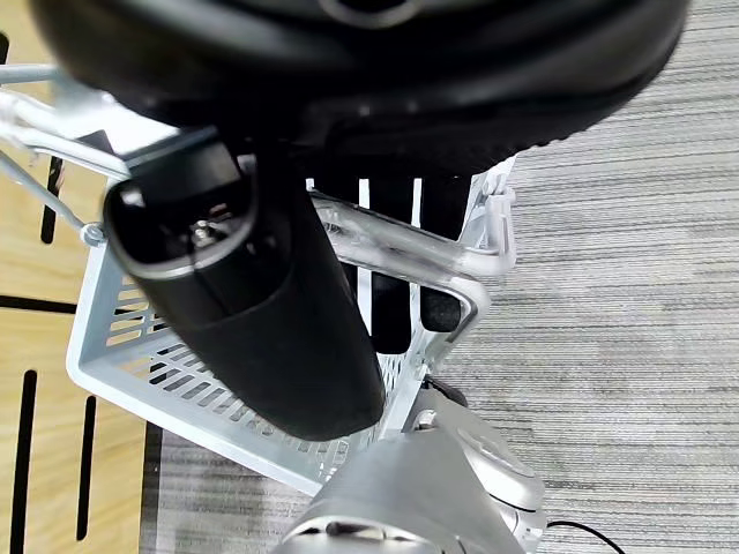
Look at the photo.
Can you see whether pixel [76, 533] or pixel [650, 267] is farther from the camera?
Answer:
pixel [650, 267]
Can you see whether pixel [42, 399] or pixel [534, 394] is farther from the camera?
Answer:
pixel [534, 394]
How far does the camera sit from pixel [670, 255]? (Unit: millimetres) Just the number.
Answer:
553
Estimate the camera's range to pixel [669, 287]. (Unit: millimetres) Just the number.
Answer:
547
please estimate depth for pixel [627, 421]
(Unit: millimetres) Just the number.
Answer:
534
